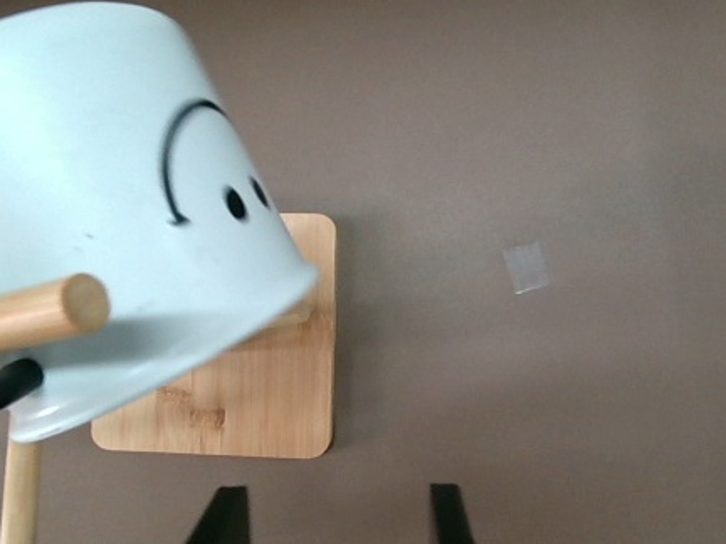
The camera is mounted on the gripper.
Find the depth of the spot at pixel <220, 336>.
0.142 metres
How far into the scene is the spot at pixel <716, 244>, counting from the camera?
0.414 metres
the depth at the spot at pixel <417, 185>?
0.433 metres
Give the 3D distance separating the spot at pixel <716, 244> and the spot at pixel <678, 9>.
0.159 metres
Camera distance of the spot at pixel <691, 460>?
0.406 metres
